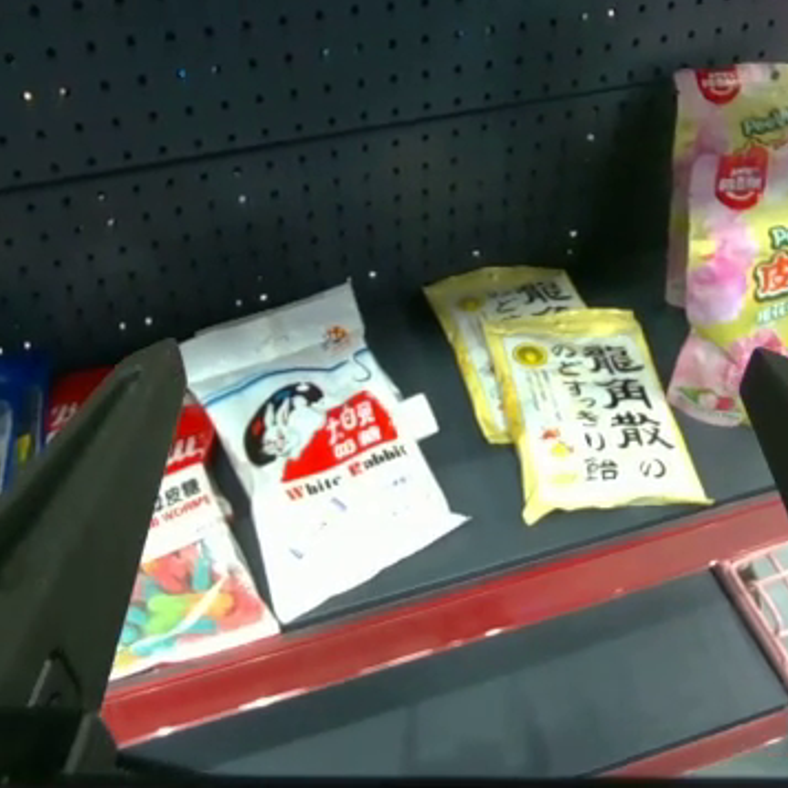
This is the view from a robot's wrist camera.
I'm wondering whether the white candy bag near [290, 382] is less wide than 8 cm. Yes or no?
Answer: No.
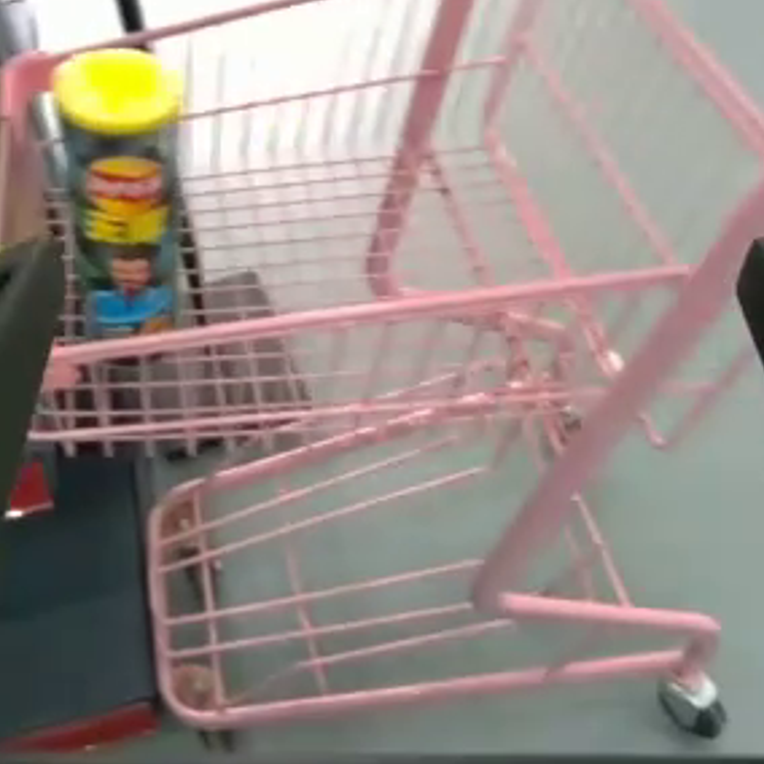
I'm wondering whether the yellow lid near [114, 84] is less wide than 8 cm. Yes or no?
Answer: Yes.
